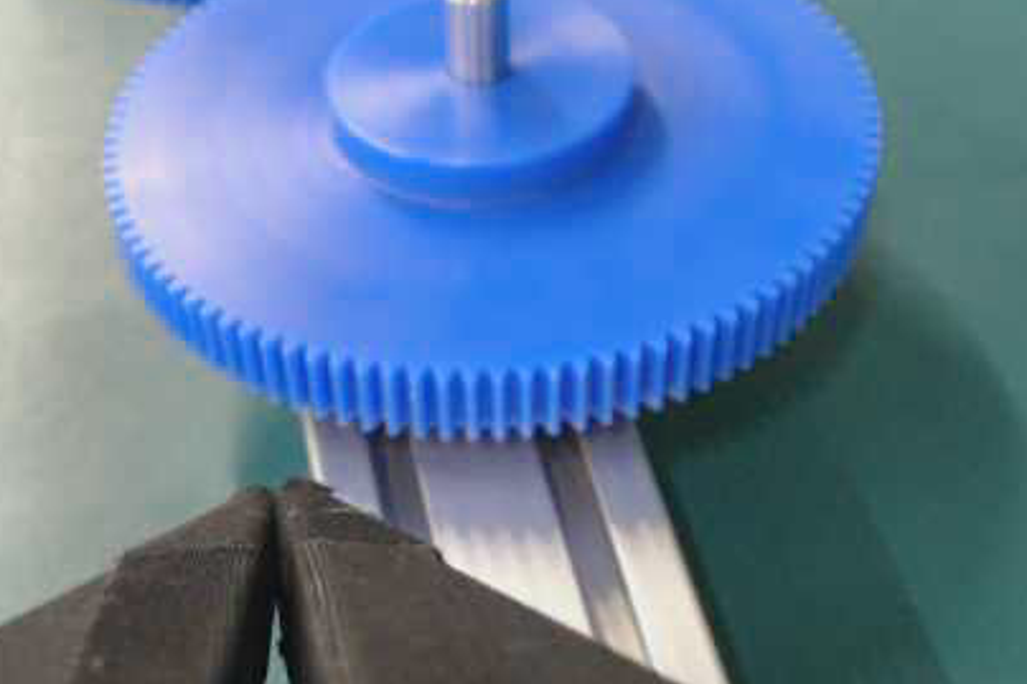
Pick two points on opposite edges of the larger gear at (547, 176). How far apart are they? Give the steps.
True size: about 14.4 cm
Edge pixels: (108, 176), (875, 176)
Size in the image = 875 - 108 = 767 px
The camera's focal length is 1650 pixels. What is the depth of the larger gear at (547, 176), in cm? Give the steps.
Depth = focal length * true size / size in the image = 1650 * 14.4 / 767 = 31.0 cm
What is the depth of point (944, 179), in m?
0.38
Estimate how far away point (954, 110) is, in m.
0.39
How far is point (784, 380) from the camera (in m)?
0.34
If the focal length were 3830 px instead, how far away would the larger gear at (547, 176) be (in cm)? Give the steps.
Depth = focal length * true size / size in the image = 3830 * 14.4 / 767 = 71.9 cm
